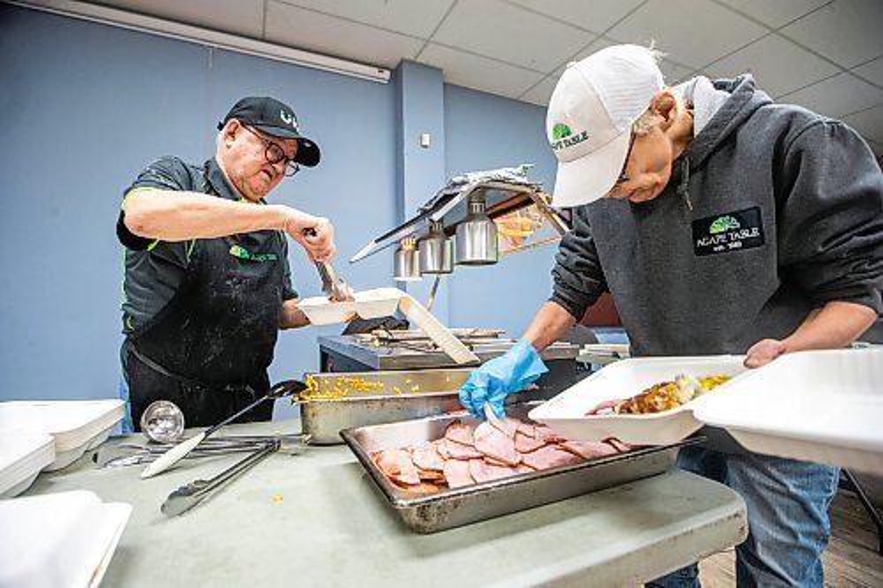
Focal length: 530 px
1. What's the camera's distance to the metal sheet pan near (493, 490)? Give it in metres. A rough figure will do. Just the number.
0.70
2. Depth to the man wearing black cap near (216, 267), please. Give it in metres. A rough figure will do. Just the number.
1.36
3. What's the 3D distance the metal sheet pan near (493, 490) to the man wearing black cap near (216, 267)? Give it in metres. A rough figure will do. Just the number.
0.97
4. what depth is point (739, 182) at
Give it in metres. A rough figure will do. Just the number.
1.00
5. quick check: point (841, 152) or point (269, 316) closer to cam?
point (841, 152)
